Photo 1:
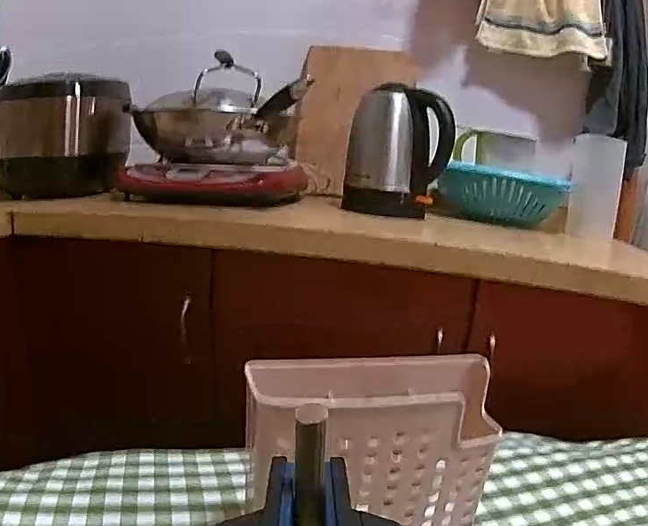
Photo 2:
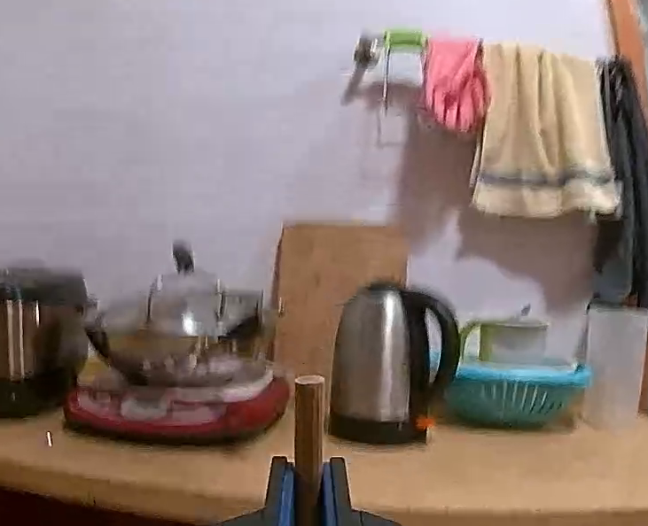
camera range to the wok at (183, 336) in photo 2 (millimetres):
746
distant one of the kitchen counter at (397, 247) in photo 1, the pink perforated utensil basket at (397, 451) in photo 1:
kitchen counter
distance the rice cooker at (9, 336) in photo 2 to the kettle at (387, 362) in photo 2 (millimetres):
578
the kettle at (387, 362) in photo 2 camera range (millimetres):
753
